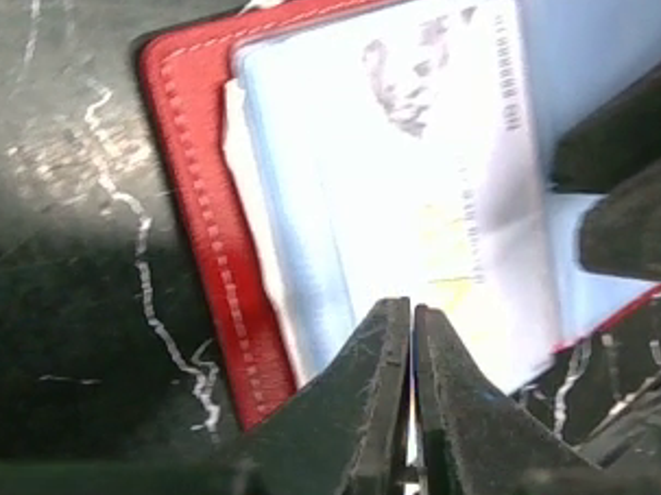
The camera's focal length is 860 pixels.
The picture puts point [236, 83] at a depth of 150 millimeters.
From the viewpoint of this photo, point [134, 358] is 156 millimeters away.
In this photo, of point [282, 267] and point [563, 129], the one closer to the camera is point [282, 267].
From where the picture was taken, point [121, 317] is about 153 millimeters away.
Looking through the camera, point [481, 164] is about 179 millimeters away.
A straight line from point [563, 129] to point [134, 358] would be 107 millimeters long.
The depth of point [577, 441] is 84 millimeters.
